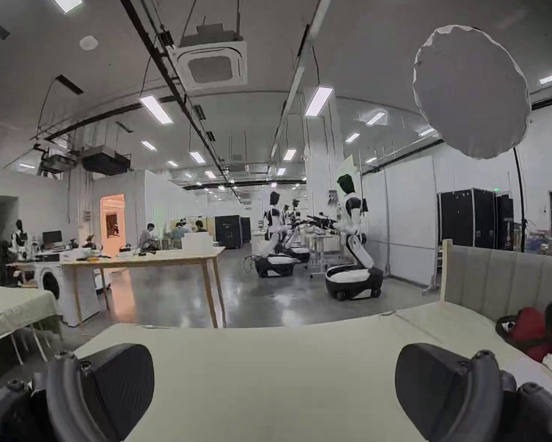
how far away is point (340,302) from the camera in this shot About 2.34 meters.
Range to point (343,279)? About 2.36 meters.
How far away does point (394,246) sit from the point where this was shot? About 3.00 meters.
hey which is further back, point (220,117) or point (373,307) Point (220,117).
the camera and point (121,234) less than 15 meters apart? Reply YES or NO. YES.
